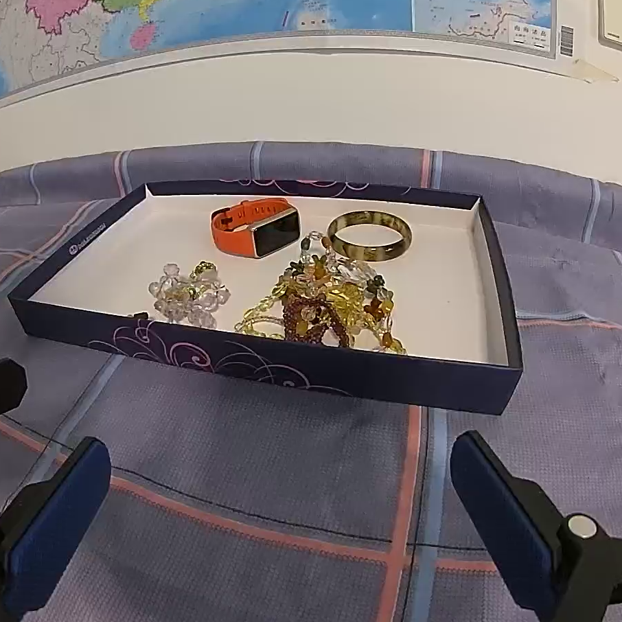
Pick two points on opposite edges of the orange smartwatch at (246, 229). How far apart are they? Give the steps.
Real size: about 6.3 cm
Opposite edges: (212, 234), (299, 223)
Apparent size = sqrt((299 - 212)^2 + (234 - 223)^2) = 88 px
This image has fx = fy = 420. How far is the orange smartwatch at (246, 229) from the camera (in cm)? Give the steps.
Depth = focal length * real size / apparent size = 420 * 6.3 / 88 = 30.1 cm
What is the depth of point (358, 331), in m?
0.22
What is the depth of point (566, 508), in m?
0.13
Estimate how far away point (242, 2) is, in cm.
31.4
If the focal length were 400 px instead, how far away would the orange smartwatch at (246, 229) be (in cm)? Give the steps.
Depth = focal length * real size / apparent size = 400 * 6.3 / 88 = 28.6 cm
